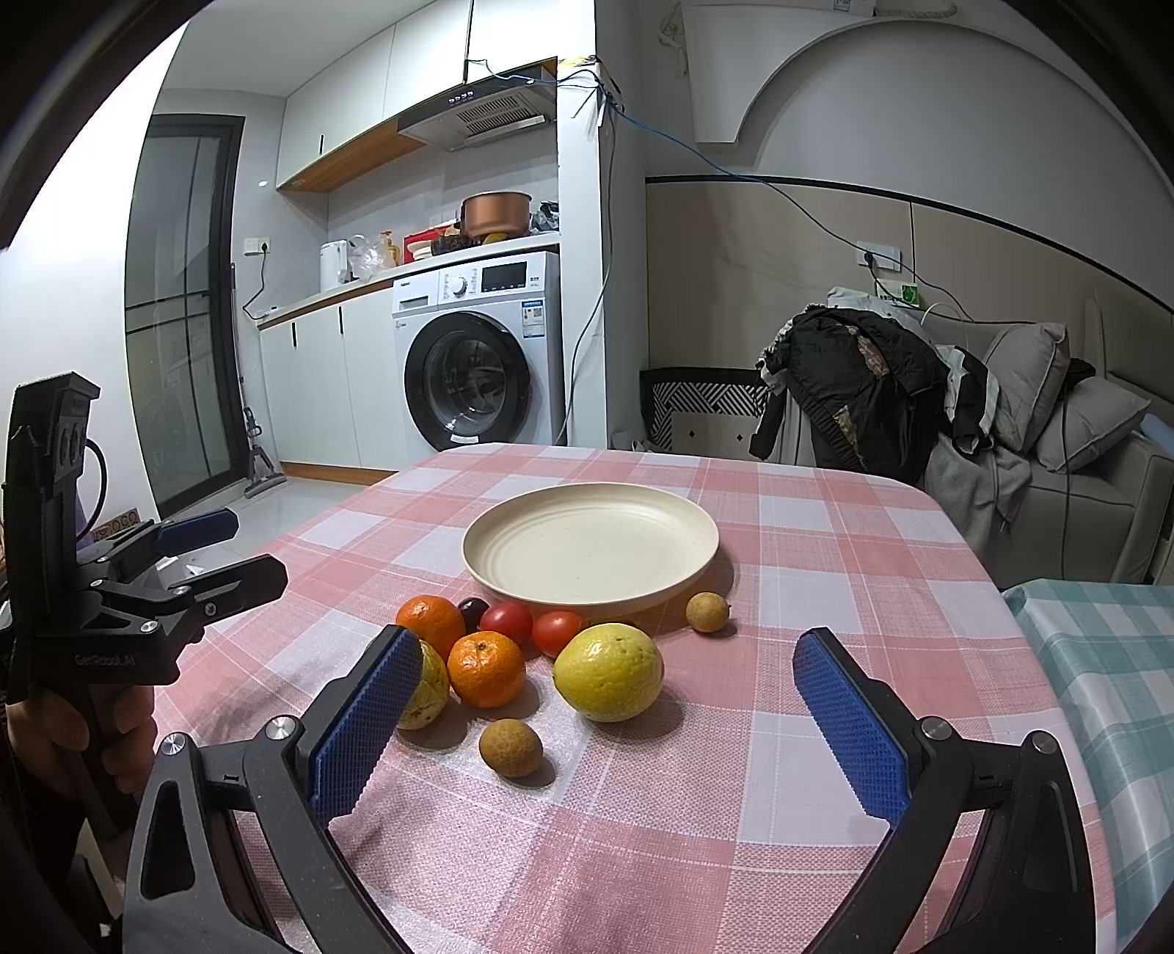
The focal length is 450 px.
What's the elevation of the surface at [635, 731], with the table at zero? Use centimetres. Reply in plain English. Its height is 0.0 centimetres.
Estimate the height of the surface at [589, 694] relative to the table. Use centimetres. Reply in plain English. It's 3.1 centimetres up.
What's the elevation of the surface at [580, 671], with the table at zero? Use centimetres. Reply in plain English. It's 3.9 centimetres up.
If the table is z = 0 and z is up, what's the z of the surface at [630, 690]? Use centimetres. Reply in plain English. Its height is 3.2 centimetres.
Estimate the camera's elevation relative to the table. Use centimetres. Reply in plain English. The camera is at 18.2 centimetres.
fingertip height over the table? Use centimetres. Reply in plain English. The tips are 9.6 centimetres up.
